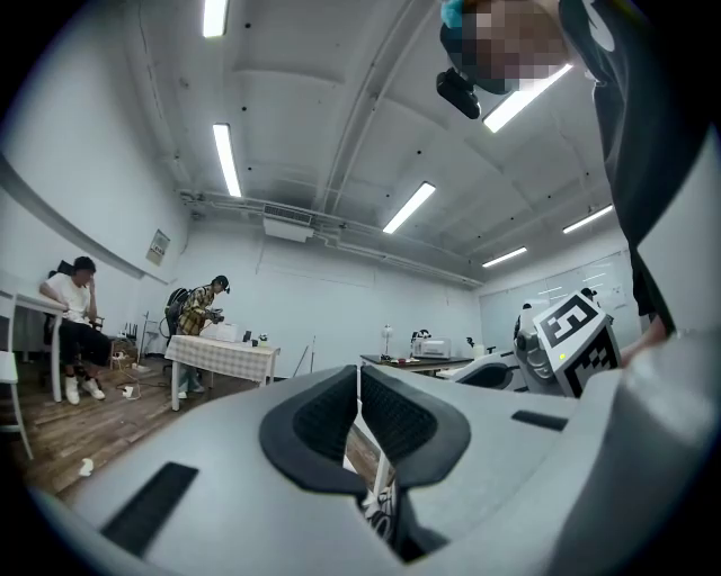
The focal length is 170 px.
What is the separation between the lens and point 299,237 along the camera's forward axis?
3.403 metres

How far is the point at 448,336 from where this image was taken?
4428 mm

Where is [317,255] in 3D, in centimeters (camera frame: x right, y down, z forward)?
(-91.3, -64.9, 378.6)

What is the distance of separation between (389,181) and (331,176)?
1.097 meters

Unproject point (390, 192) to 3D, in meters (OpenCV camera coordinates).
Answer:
(0.662, -1.835, 3.135)

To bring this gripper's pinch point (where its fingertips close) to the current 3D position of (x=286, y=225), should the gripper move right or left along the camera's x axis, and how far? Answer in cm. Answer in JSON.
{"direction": "left", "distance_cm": 134.2}

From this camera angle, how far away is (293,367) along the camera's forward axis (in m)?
3.000

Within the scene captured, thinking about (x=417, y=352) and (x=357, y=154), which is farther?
(x=357, y=154)

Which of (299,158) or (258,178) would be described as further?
(258,178)

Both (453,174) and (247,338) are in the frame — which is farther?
(453,174)

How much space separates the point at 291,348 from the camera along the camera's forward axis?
10.133 feet

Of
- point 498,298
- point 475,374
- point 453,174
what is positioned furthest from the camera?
point 498,298

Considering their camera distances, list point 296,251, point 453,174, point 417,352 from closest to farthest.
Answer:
point 417,352 < point 453,174 < point 296,251

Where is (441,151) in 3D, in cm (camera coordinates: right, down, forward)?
(135.3, -215.6, 216.9)

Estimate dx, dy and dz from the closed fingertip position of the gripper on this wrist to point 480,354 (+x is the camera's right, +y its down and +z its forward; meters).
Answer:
(1.000, 0.527, 1.047)

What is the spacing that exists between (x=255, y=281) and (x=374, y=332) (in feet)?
9.113

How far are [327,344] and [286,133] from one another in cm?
374.1

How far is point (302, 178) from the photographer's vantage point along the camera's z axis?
2676mm

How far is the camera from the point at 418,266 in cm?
411.5

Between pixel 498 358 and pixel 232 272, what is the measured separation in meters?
3.974

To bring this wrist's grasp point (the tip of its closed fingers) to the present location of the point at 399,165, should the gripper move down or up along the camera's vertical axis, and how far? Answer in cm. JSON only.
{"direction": "up", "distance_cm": 209.1}

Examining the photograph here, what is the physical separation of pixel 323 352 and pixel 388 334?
202.4 centimetres

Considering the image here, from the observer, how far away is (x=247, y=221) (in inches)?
131.72

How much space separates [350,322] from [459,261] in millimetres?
4201

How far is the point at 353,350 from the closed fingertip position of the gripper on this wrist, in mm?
3629

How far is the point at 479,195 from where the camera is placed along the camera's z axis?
287.1 centimetres

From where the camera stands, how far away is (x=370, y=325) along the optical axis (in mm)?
3752
